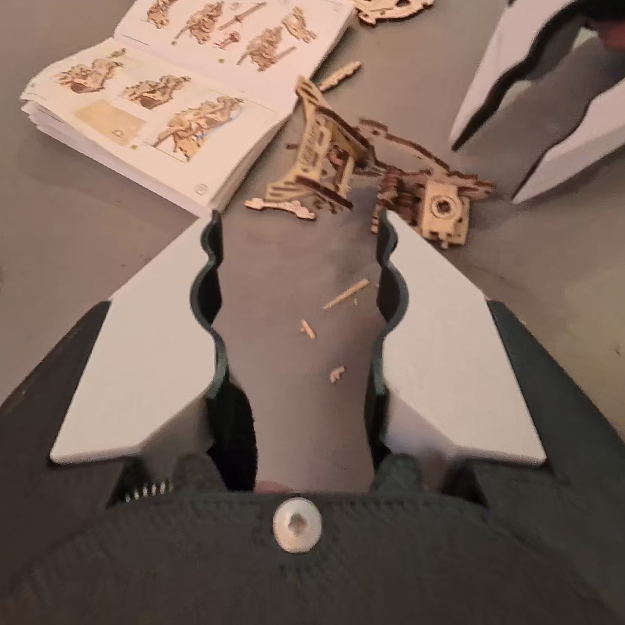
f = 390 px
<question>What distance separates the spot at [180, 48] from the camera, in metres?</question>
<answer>about 0.249 metres</answer>
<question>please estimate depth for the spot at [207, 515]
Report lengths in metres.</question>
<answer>about 0.054 metres</answer>
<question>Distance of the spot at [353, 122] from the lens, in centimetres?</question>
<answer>about 22.7 centimetres</answer>
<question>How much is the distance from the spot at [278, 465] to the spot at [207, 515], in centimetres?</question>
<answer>about 14.6 centimetres</answer>
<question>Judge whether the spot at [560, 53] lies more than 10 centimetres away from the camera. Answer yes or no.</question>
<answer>yes</answer>
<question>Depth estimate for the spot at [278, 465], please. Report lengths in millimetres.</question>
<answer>about 194 millimetres</answer>
